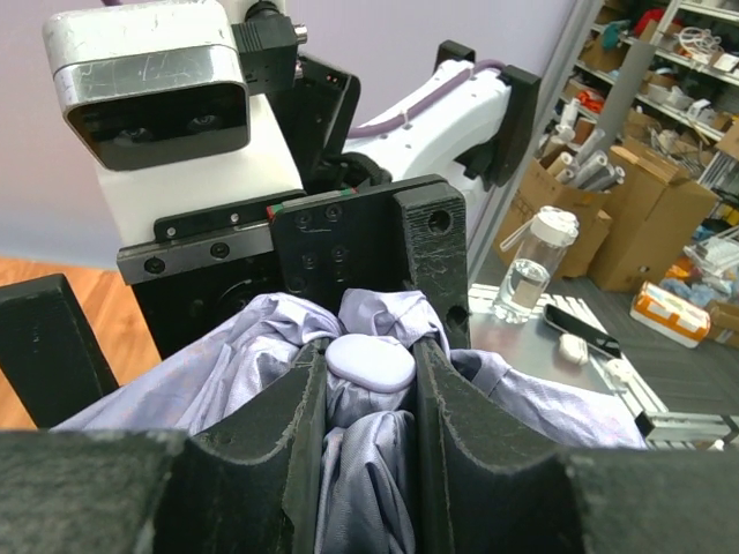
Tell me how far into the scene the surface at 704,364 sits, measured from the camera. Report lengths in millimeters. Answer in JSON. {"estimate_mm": 2479}
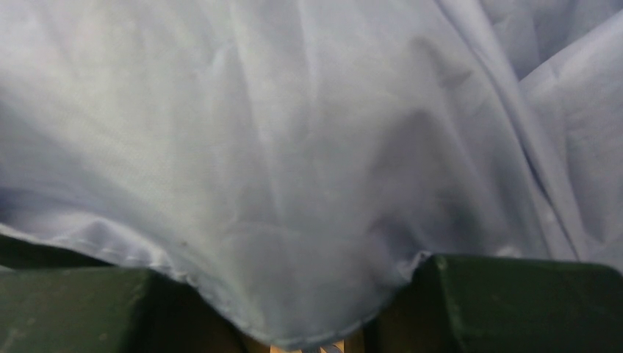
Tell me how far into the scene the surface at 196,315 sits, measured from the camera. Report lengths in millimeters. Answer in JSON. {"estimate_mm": 31}
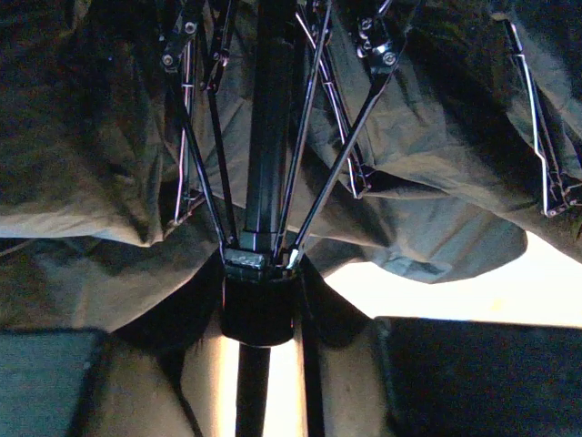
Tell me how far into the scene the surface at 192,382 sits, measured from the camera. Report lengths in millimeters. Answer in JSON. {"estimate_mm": 71}
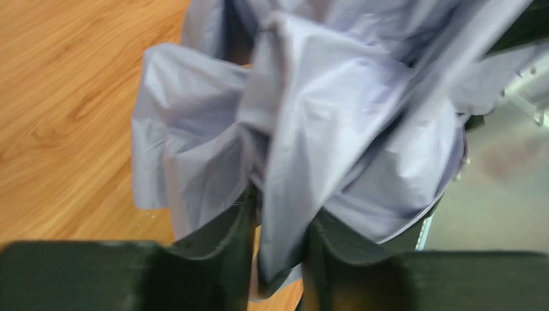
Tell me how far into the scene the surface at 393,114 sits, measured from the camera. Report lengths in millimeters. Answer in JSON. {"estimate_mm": 108}
